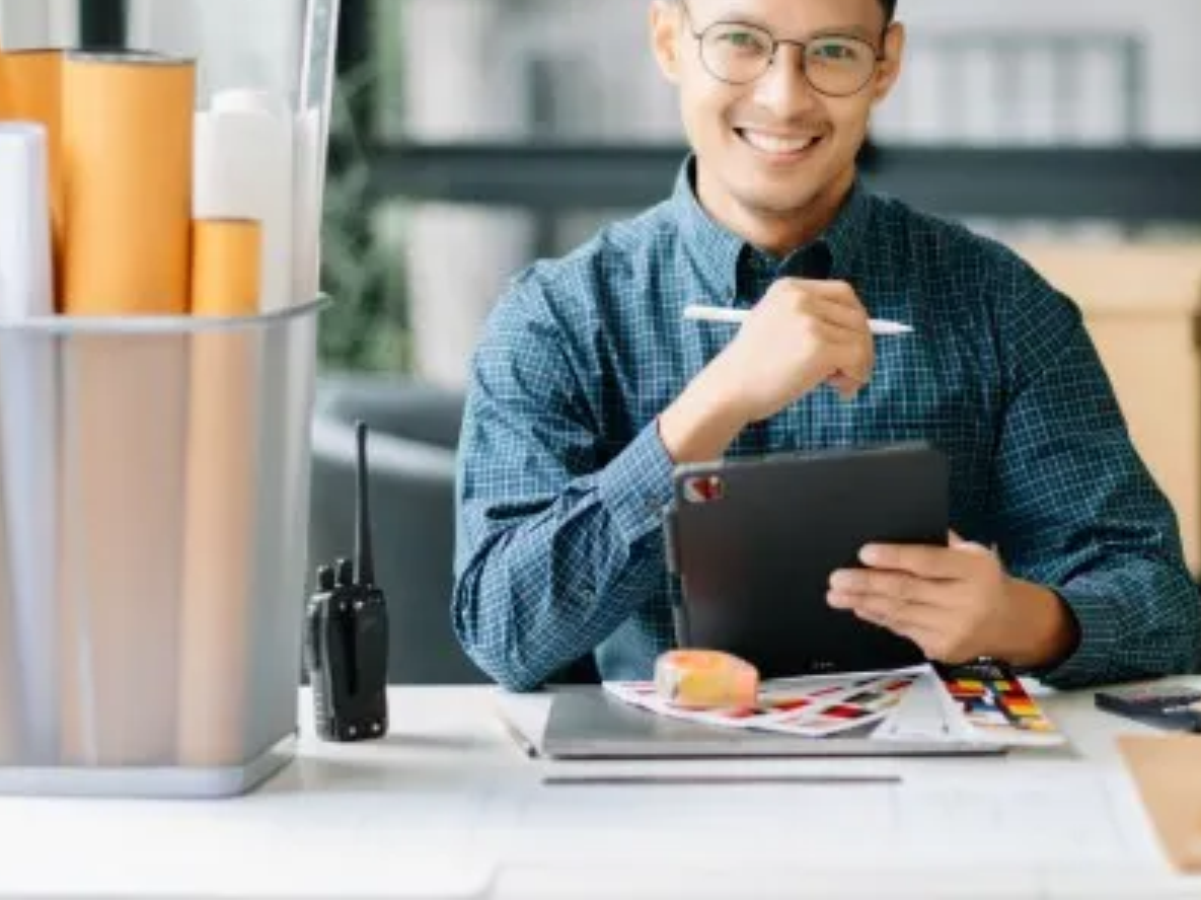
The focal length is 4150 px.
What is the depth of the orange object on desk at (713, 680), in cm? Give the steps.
Edge pixels: (654, 678), (760, 683)
Physical size ≈ 5.8 cm
Apparent size = √((760 − 654)² + (683 − 678)²) = 106 px
Depth = focal length × physical size / apparent size = 4150 × 5.8 / 106 = 227.1 cm
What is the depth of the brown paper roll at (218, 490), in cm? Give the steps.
Edge pixels: (228, 218), (214, 765)
Physical size ≈ 28.6 cm
Apparent size = √((228 − 214)² + (765 − 218)²) = 547 px
Depth = focal length × physical size / apparent size = 4150 × 28.6 / 547 = 217.0 cm
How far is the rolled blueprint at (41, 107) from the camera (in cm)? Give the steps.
Edge pixels: (56, 48), (56, 271)
Physical size ≈ 11.9 cm
Apparent size = 271 − 48 = 223 px
Depth = focal length × physical size / apparent size = 4150 × 11.9 / 223 = 221.5 cm
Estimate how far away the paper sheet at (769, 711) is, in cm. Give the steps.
Edge pixels: (604, 691), (920, 678)
Physical size ≈ 17.5 cm
Apparent size = √((920 − 604)² + (691 − 678)²) = 316 px
Depth = focal length × physical size / apparent size = 4150 × 17.5 / 316 = 229.8 cm
